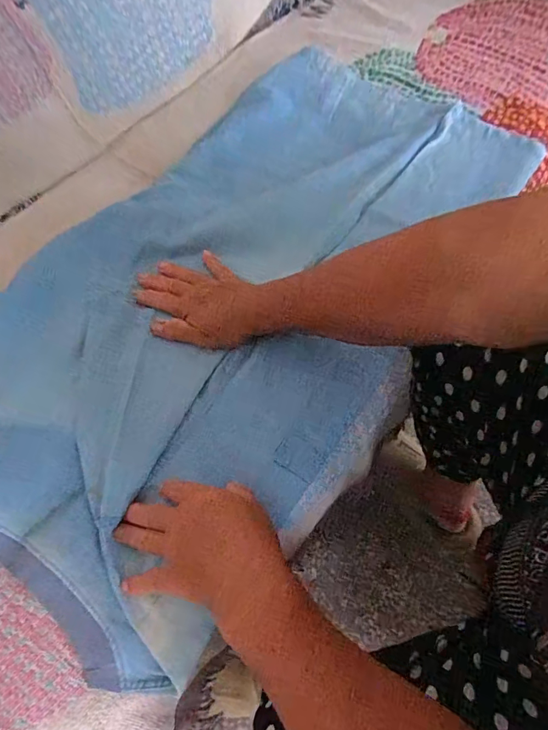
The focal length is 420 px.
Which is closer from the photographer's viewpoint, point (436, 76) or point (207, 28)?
point (436, 76)

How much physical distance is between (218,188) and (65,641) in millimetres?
552

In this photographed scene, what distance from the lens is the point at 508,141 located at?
24.67 inches

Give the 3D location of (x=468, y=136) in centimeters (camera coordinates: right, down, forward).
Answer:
(25.5, -28.6, 62.3)

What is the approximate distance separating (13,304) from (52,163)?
295mm

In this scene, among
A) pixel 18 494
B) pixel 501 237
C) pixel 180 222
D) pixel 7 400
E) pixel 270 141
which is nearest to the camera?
pixel 501 237

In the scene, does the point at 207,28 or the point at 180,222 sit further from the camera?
the point at 207,28

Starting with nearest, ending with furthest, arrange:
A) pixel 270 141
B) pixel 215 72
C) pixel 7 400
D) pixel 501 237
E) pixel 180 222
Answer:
pixel 501 237 < pixel 7 400 < pixel 180 222 < pixel 270 141 < pixel 215 72

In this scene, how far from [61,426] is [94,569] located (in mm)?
138

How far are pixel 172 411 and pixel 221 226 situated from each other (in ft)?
0.880

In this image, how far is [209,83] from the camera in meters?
0.786

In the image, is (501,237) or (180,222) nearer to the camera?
(501,237)

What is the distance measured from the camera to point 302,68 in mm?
709

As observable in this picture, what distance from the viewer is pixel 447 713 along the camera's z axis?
9.09 inches

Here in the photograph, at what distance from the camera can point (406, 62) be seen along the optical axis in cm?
73.4

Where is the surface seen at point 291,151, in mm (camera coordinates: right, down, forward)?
(23, -280, 649)

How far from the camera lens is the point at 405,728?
0.722ft

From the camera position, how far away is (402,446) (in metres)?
0.795

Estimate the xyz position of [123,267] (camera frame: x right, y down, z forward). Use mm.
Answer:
(-178, -104, 526)

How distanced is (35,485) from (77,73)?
0.611m

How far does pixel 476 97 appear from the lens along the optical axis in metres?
0.684

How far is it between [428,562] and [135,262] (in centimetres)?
68.0

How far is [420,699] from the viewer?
0.769ft
